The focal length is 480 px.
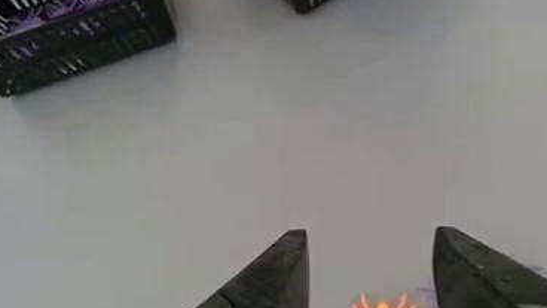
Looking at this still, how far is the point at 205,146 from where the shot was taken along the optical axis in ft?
0.953

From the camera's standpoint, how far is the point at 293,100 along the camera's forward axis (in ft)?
0.954

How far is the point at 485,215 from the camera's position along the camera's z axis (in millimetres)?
223

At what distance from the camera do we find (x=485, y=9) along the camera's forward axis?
0.943 ft

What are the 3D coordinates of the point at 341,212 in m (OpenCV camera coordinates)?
(0.035, 0.030, 0.245)

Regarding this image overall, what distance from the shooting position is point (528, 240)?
21.1cm

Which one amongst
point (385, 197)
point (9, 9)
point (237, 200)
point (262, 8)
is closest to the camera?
point (385, 197)

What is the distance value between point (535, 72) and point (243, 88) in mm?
171

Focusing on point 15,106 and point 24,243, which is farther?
point 15,106

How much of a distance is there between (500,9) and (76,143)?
0.277 meters

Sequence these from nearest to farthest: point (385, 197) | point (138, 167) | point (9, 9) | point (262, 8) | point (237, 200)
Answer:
point (385, 197), point (237, 200), point (138, 167), point (262, 8), point (9, 9)

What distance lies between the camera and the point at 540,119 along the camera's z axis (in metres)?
0.240

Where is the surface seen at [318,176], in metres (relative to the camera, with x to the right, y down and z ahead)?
(0.025, 0.012, 0.259)

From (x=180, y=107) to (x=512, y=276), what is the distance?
26.1cm

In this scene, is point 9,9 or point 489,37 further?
point 9,9

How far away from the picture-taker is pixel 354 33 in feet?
1.001

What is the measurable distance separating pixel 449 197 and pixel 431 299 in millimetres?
53

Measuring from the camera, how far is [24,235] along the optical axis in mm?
293

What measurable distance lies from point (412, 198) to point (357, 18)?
0.436ft

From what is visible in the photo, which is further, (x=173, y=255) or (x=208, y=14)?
(x=208, y=14)

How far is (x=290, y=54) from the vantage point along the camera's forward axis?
1.019 feet

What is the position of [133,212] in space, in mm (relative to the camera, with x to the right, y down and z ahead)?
(-78, 33, 280)

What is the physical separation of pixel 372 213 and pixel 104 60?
0.214m
